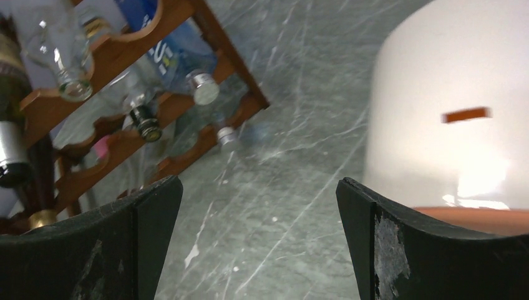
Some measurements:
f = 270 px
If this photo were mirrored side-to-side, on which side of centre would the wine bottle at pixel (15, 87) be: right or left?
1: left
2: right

2

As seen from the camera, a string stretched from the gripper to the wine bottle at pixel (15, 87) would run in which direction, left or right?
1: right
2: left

2

